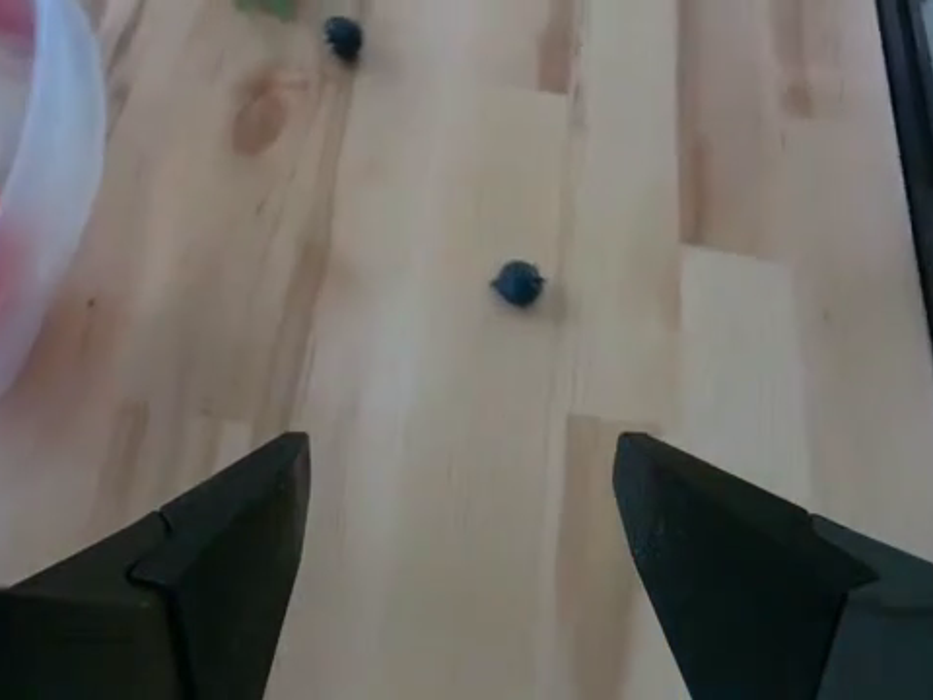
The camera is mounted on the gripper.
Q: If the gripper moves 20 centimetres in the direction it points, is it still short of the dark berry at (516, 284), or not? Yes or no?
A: no
